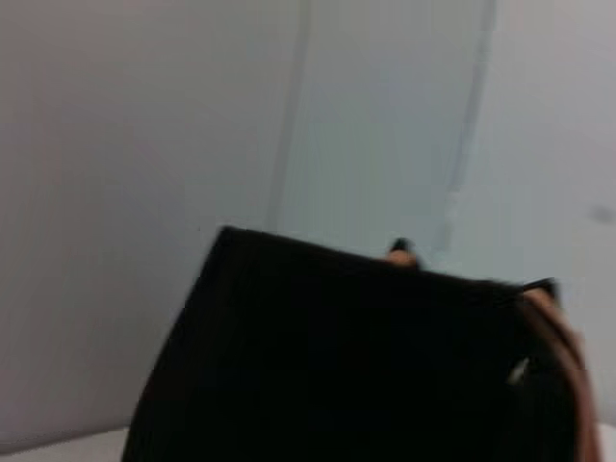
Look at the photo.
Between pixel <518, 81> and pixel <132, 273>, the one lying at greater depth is pixel <518, 81>.
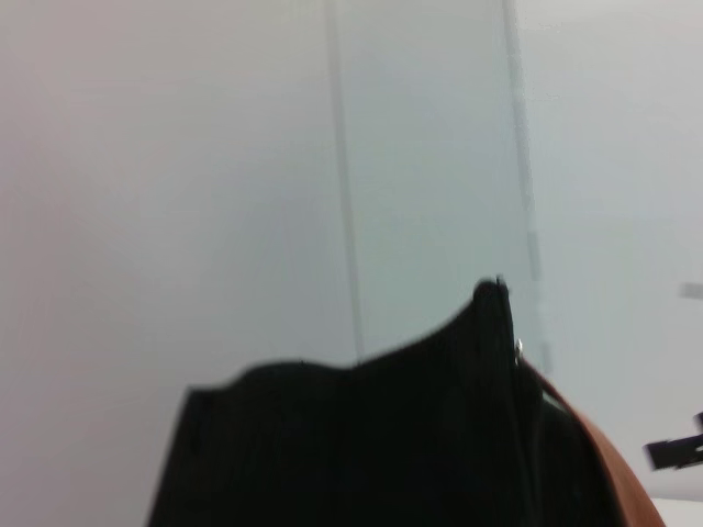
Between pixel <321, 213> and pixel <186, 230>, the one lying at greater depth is pixel <321, 213>.
